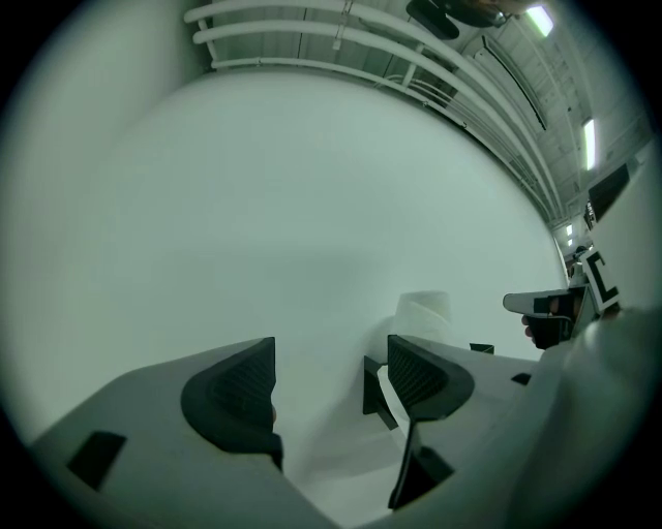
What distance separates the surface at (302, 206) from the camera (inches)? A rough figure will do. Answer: Roughly 11 inches.
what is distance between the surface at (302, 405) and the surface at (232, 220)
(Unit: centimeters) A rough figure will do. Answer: roughly 32 centimeters
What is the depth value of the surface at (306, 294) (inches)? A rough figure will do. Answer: Roughly 9 inches from the viewpoint.
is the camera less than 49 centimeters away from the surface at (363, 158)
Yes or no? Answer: Yes.
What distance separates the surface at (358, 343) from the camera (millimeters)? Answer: Somewhere near 226 millimeters.
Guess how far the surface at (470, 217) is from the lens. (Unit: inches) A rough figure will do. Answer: It's about 16 inches away.
